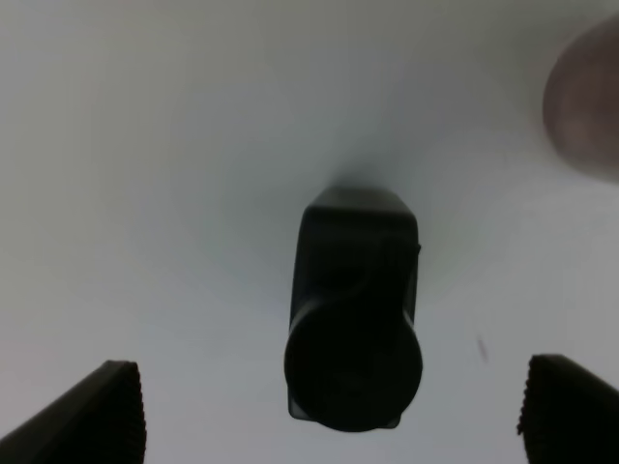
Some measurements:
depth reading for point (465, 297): 11 inches
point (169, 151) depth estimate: 11 inches
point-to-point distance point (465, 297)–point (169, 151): 6 inches
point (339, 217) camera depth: 8 inches
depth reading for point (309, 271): 8 inches
